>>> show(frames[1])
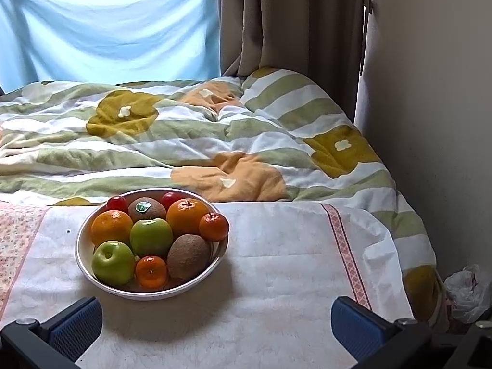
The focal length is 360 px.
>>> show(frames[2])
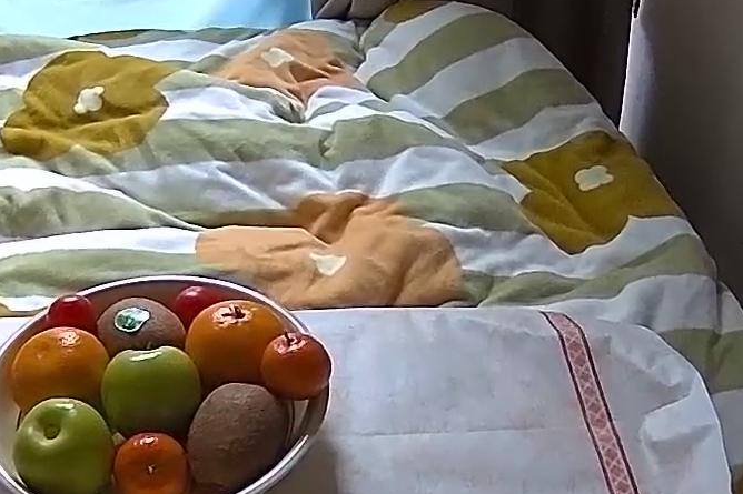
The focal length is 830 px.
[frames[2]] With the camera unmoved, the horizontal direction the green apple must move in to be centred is right.
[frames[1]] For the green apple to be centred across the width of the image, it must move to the right.
